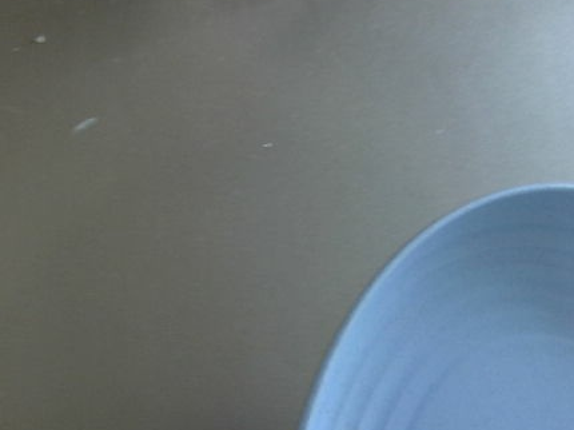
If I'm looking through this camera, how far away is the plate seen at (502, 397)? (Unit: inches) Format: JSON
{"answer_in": 7.9}
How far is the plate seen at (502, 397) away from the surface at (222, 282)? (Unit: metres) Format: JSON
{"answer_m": 0.105}
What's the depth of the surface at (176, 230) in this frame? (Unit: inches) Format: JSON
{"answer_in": 9.2}
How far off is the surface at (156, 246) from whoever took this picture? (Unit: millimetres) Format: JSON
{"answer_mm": 228}
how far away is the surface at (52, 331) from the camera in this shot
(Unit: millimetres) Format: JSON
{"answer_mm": 206}
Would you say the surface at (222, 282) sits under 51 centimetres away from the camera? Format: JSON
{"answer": true}
